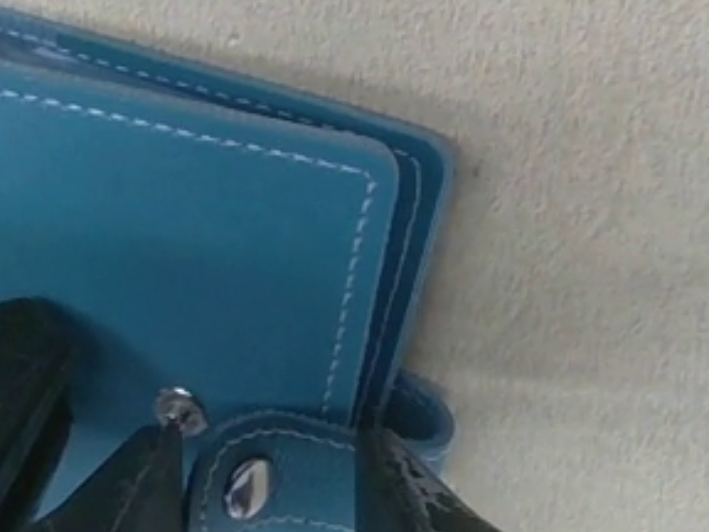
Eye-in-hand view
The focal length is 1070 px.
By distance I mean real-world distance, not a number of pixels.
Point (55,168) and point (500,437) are 7.9 cm apart.
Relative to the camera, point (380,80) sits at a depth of 14.3 cm.
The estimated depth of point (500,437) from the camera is 16.9 cm.
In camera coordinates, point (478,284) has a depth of 15.6 cm.
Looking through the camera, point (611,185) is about 14.4 cm away.
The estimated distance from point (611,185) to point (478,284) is 2.4 cm.
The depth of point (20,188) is 14.7 cm.
